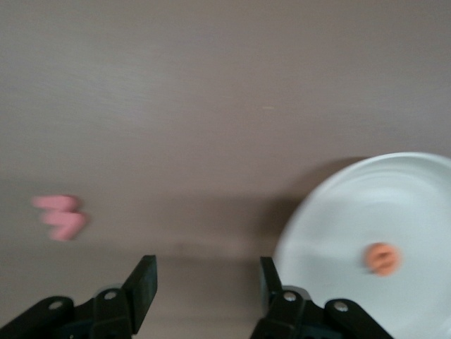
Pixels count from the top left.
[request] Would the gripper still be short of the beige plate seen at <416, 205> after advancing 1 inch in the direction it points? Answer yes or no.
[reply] Yes.
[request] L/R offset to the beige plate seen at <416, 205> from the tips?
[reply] Right: 6.7 inches.
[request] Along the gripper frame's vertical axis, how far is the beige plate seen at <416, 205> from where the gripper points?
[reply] Up: 0.9 inches.
